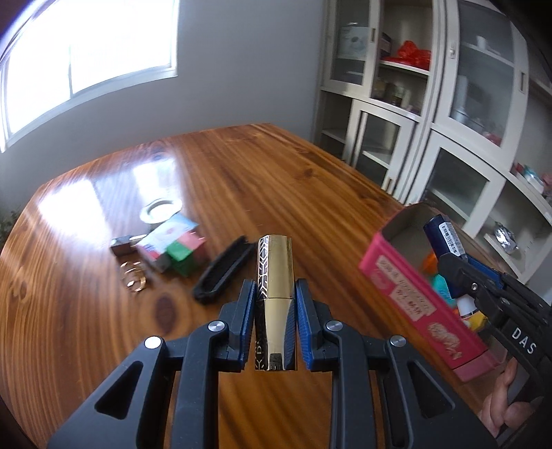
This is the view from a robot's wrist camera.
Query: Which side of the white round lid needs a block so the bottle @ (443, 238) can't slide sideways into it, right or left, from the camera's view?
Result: right
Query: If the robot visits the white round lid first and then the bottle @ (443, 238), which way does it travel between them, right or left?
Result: right
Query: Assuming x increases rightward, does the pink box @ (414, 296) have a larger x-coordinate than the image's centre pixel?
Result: yes
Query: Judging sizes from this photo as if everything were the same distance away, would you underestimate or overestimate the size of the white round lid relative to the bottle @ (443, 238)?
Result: underestimate
